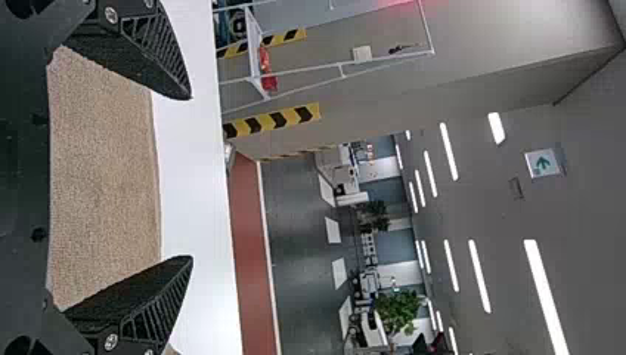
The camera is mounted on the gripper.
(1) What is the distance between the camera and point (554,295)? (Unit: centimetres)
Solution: approximately 327.3 cm
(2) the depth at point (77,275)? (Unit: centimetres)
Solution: approximately 23.1 cm
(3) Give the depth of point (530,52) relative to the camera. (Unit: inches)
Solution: approximately 79.0 in
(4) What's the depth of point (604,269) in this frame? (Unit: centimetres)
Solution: approximately 246.4 cm
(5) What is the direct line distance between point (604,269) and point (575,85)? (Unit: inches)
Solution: approximately 56.7 in
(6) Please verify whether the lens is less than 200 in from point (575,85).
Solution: yes
